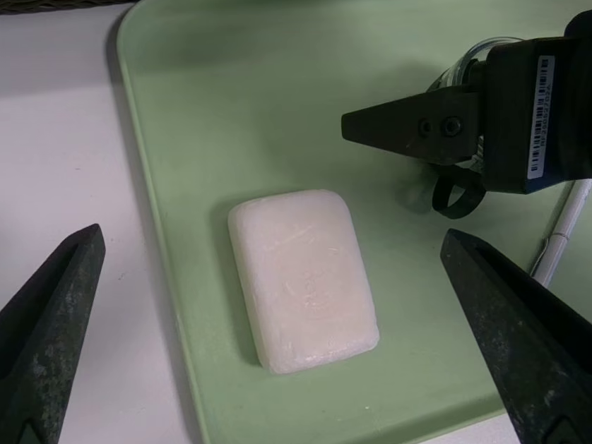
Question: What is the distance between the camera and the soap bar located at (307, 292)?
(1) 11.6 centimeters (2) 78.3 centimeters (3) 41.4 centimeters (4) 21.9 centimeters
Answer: 4

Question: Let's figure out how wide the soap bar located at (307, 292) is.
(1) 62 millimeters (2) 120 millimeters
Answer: 1

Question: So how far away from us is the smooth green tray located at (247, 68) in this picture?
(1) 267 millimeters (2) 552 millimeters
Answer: 1

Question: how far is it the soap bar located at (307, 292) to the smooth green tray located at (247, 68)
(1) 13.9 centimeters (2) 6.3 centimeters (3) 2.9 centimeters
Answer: 1

